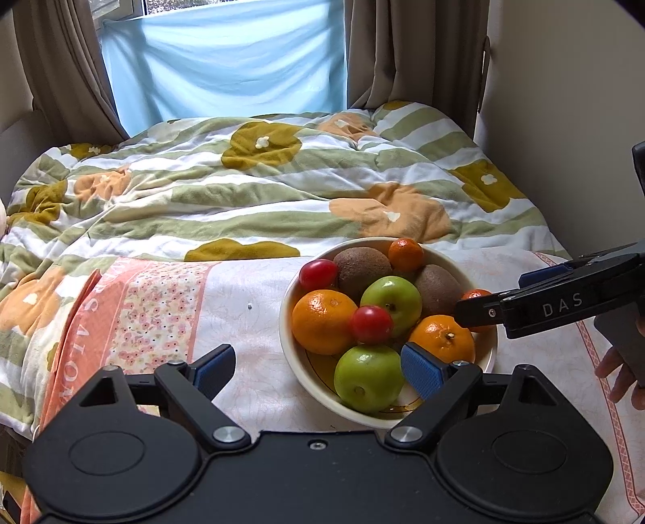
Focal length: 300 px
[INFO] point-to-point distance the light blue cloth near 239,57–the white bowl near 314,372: 142.1 cm.
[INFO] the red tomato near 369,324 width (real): 3.3 cm.
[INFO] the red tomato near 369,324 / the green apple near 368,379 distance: 4.1 cm.
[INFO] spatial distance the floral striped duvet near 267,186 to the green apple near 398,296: 60.0 cm.
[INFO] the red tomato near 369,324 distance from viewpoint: 22.0 cm.
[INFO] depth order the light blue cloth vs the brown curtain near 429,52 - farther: The light blue cloth.
